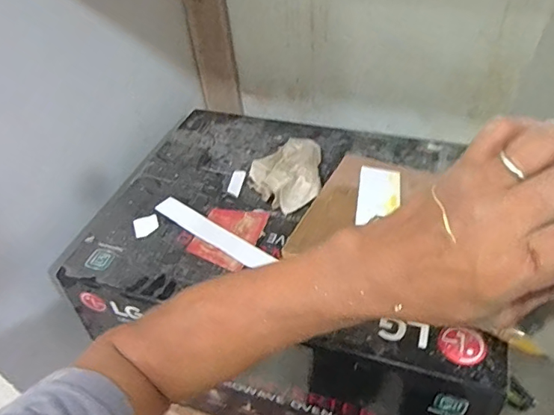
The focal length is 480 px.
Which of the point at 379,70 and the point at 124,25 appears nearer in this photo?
the point at 124,25

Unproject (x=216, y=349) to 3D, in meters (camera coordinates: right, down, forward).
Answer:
(-0.044, 0.104, 0.352)

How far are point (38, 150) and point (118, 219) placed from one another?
14.2 cm

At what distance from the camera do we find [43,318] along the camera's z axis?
0.718 m

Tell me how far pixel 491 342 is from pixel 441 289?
0.312 metres

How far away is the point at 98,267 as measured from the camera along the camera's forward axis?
2.043ft

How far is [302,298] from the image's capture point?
1.015ft

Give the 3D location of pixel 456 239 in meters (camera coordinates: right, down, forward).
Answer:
(0.089, 0.016, 0.240)

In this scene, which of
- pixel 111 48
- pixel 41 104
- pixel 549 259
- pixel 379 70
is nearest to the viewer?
pixel 549 259

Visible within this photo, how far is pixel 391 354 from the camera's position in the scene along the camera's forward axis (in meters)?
0.510

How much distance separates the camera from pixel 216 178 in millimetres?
749

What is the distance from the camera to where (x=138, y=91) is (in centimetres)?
83.2

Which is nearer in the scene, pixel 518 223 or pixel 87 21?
pixel 518 223

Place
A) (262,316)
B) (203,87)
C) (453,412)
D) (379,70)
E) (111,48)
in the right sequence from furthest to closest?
(203,87)
(379,70)
(111,48)
(453,412)
(262,316)

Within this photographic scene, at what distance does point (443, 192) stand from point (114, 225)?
0.537 meters

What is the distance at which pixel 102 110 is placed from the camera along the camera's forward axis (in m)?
0.767

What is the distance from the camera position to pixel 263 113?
101.5 centimetres

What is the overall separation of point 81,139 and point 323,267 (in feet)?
1.832

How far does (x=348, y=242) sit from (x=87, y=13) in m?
0.588

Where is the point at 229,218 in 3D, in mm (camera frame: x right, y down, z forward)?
(-67, 15, 676)

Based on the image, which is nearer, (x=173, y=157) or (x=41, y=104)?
(x=41, y=104)

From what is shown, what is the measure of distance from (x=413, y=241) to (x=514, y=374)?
665mm

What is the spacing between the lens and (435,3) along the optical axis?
0.767 m
